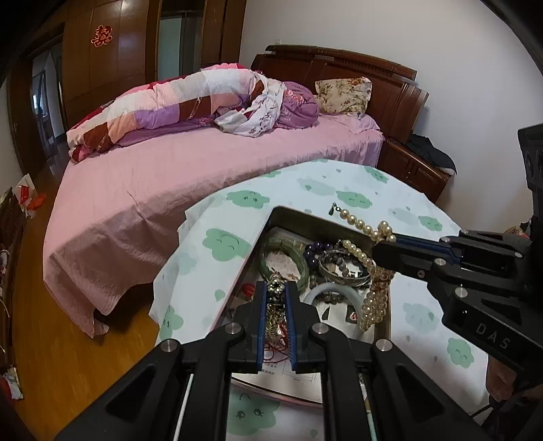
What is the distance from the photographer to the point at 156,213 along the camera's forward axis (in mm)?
553

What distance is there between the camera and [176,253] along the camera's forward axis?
0.258 m

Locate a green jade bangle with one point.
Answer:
[295, 253]

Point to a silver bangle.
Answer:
(343, 275)

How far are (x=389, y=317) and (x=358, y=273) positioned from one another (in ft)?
0.292

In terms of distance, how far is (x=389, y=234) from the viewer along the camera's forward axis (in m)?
0.127

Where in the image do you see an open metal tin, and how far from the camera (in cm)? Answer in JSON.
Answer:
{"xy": [305, 217], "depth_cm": 25.5}

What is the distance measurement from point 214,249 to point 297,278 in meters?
0.103

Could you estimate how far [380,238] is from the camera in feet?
0.430

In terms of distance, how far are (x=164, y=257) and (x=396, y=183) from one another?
729 mm

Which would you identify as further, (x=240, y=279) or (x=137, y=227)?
(x=137, y=227)

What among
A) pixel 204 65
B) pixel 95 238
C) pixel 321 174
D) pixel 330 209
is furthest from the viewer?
pixel 204 65

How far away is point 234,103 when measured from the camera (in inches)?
35.52

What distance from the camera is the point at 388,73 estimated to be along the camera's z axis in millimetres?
1080

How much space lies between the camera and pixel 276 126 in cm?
99.9

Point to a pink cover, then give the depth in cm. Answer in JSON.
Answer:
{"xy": [190, 176], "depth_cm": 62.0}

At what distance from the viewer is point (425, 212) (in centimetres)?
36.7

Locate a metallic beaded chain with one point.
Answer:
(276, 302)

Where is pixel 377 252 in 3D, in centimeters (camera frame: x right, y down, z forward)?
(6.9, 1.2, 12.6)

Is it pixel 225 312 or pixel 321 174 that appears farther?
pixel 321 174

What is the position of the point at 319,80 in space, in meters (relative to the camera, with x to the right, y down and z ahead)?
(0.417, -1.394, 1.491)

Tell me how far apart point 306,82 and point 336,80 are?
41.9 cm
